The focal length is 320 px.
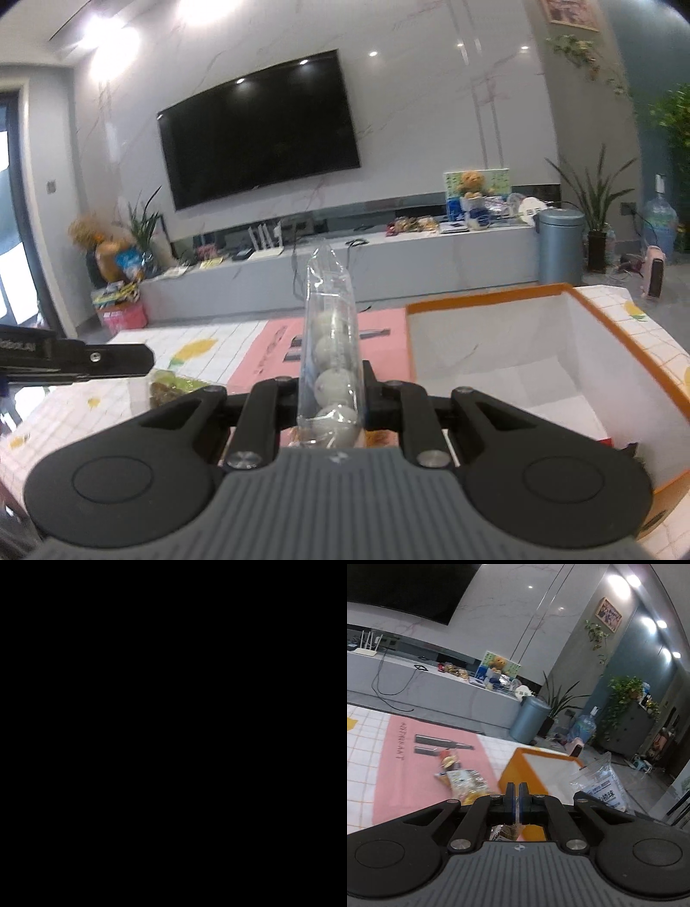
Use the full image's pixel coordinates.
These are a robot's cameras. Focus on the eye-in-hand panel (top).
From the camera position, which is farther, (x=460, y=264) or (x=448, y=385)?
(x=460, y=264)

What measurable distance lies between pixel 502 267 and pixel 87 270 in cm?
310.2

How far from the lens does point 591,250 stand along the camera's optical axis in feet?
4.499

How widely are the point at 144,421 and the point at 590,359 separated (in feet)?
1.255

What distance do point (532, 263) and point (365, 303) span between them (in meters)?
0.903

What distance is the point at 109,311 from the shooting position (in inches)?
70.43

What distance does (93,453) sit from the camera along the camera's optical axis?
0.155 feet

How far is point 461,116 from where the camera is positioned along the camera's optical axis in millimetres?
1463

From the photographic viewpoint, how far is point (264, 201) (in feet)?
5.933

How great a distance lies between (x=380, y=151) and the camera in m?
1.609

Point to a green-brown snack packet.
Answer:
[166, 388]

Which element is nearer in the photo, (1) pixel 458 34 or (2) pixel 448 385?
(2) pixel 448 385

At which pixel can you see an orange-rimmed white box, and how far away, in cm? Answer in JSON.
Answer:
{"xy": [488, 297], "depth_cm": 33.9}

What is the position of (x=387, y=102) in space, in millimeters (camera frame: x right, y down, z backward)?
(249, -984, -1497)

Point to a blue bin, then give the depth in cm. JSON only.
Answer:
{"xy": [558, 246], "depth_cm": 120.7}

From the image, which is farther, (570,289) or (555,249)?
(555,249)

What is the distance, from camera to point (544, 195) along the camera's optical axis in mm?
1539

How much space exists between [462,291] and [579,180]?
3.394 ft

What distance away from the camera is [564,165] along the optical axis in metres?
1.440

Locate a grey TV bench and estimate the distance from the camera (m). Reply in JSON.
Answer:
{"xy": [388, 259], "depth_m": 1.556}

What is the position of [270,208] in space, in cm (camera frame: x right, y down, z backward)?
(-41.1, -47.2, -181.9)
